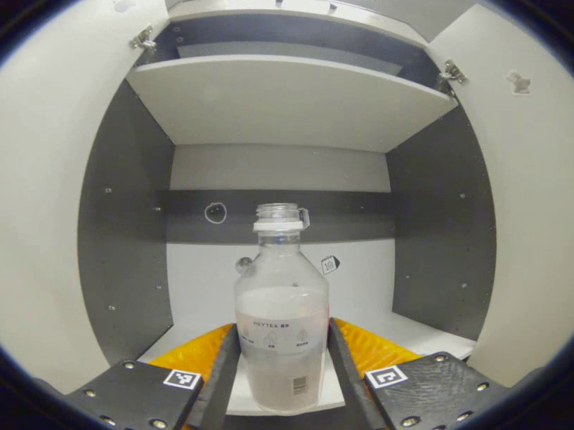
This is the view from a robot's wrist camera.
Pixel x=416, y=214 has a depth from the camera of 15.6 inches.
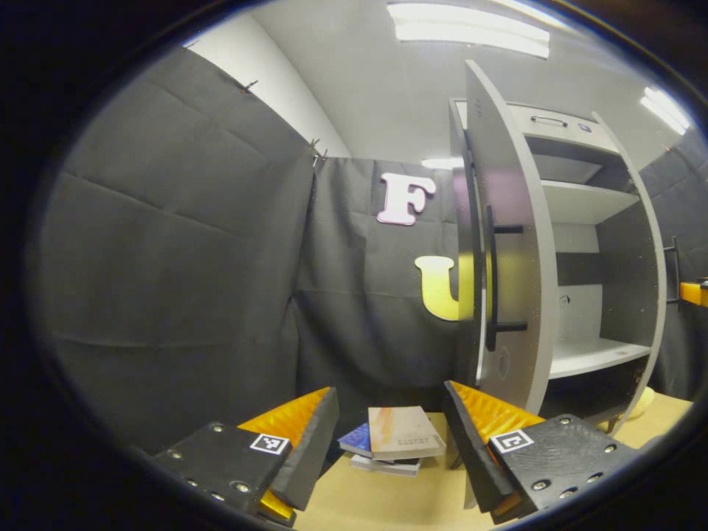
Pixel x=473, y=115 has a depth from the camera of 12.7 inches.
